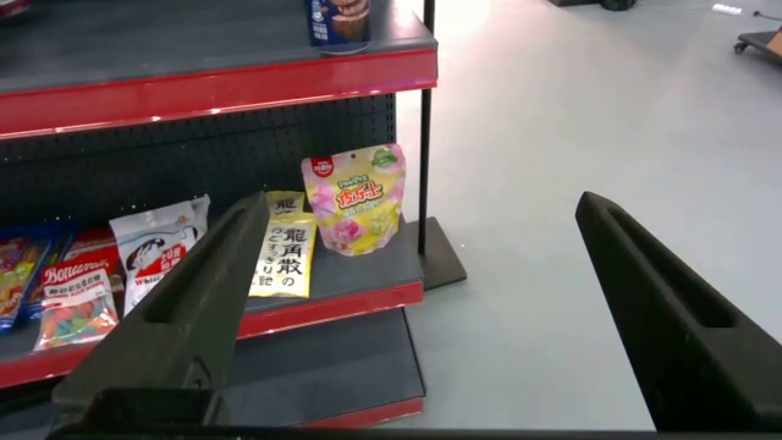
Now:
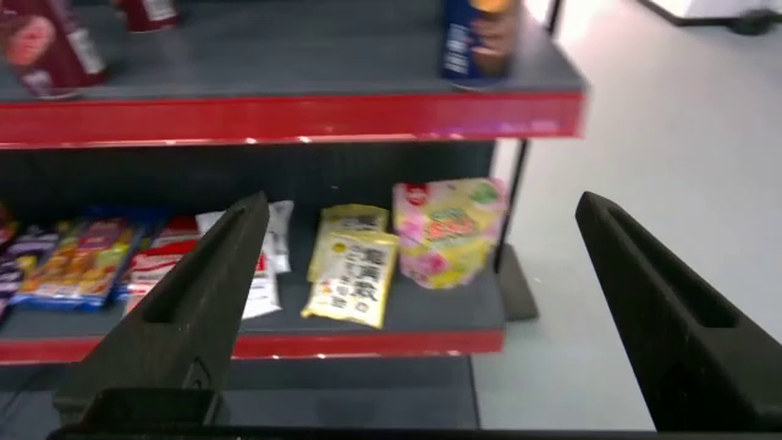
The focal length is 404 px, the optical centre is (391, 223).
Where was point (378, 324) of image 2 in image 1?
[305, 294]
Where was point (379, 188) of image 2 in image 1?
[293, 173]
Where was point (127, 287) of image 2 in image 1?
[41, 305]
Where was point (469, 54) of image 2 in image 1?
[328, 22]
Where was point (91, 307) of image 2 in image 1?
[1, 329]
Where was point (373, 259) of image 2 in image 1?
[295, 238]
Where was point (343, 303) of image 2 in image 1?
[270, 281]
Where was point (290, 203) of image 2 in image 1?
[206, 198]
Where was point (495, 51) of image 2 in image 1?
[351, 18]
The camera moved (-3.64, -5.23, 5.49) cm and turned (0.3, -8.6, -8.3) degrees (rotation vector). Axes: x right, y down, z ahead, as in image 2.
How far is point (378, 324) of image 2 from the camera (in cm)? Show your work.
Same point in image 1: (305, 294)
Lens distortion: small
Corrected for the turn = (305, 294) rotated by (-0.3, 8.6, 8.3) degrees = (357, 286)
Parallax in y = 286 - 324 = -38 px
Pixels from centre = 286 - 223 = 63 px
Depth = (focal length × move down - pixels from centre × move ahead) / parallax = (404 × (-5.23) - 63 × 5.49) / (-38) = (-2112.92 - 345.87) / (-38) = -2458.79 / (-38) = 64.7 cm
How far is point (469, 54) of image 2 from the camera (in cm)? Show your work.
Same point in image 1: (328, 22)
Lens distortion: small
Corrected for the turn = (328, 22) rotated by (-0.3, 8.6, 8.3) degrees = (418, 23)
Parallax in x = 418 - 469 = -51 px
Pixels from centre = 418 - 391 = 27 px
Depth = (focal length × move right - pixels from centre × move ahead) / parallax = (404 × (-3.64) - 27 × 5.49) / (-51) = (-1470.56 - 148.23) / (-51) = -1618.79 / (-51) = 31.7 cm
